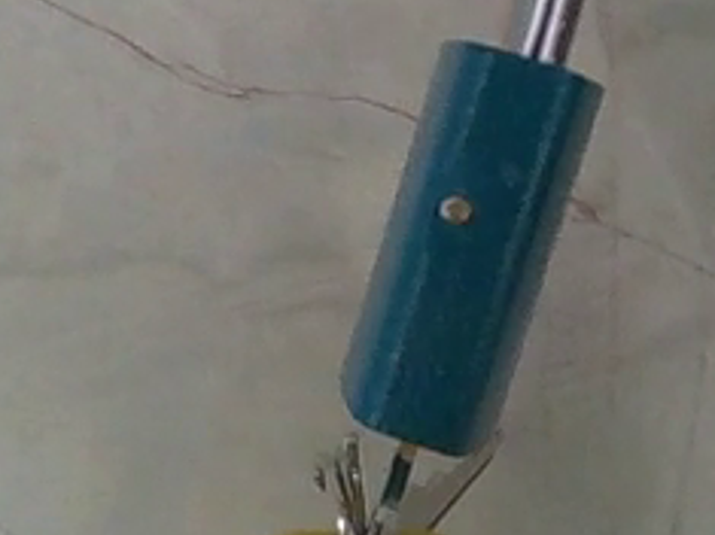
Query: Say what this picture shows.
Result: It shows a close-up of a blue object with a metal bar at one end, against a greyish, veined surface.
Query: From this photo, how wide is the blue padlock at [470, 244]?
Result: 0.011 m
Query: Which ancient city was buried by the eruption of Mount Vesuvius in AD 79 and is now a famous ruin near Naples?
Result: The city was Pompeii.
Query: How much does the blue padlock at [470, 244] measure along its longest side?
Result: 0.027 m
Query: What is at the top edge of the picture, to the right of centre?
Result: A shiny metal bar
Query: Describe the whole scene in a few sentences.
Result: A blue, block-like object with a small round metal dot on its face lies tilted across a pale grey surface with thin reddish-brown lines. A shiny metal bar comes out of its top end. Thin metal pieces and a bit of yellow can be seen at the bottom edge.
